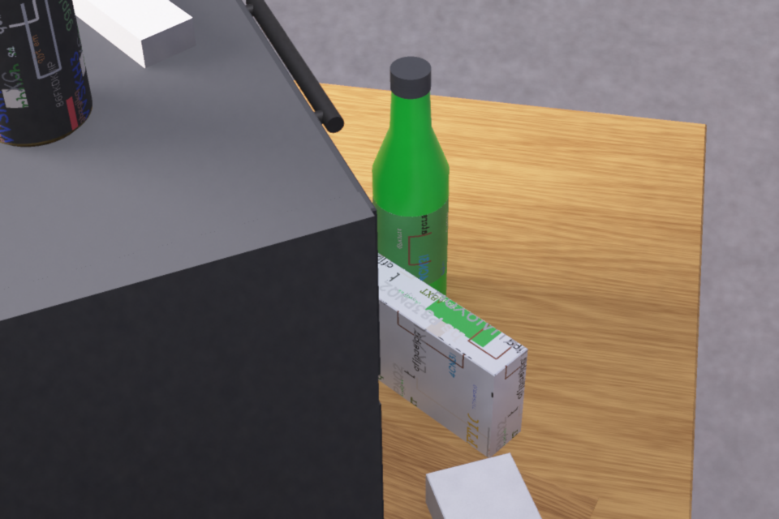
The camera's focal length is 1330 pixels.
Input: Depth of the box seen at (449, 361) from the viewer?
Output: 95.9cm
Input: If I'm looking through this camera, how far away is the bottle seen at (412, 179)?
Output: 100.0cm
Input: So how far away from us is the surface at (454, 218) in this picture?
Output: 119.4cm
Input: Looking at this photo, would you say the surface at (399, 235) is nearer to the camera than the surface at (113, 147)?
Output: no
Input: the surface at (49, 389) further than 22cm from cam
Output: yes
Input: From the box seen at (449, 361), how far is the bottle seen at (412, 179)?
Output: 14.2cm
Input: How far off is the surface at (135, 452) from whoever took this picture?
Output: 59.6cm
